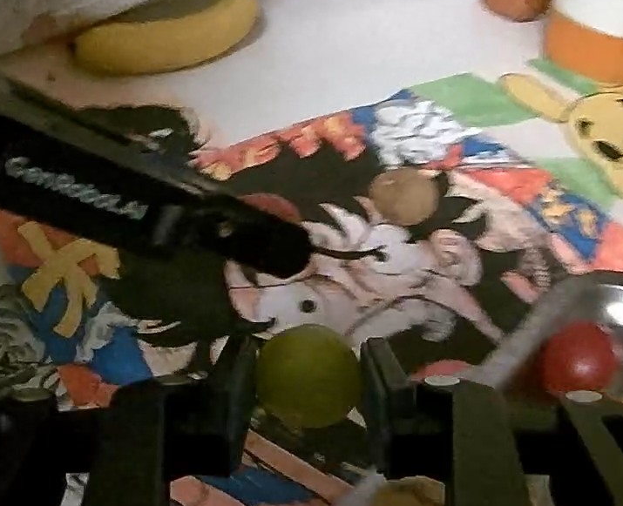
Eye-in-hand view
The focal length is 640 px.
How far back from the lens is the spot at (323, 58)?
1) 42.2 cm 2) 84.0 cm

1

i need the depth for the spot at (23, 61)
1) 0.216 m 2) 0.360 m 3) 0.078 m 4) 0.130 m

2

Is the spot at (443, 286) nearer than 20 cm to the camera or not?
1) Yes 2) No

2

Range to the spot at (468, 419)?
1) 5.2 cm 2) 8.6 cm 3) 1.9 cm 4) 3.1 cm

2

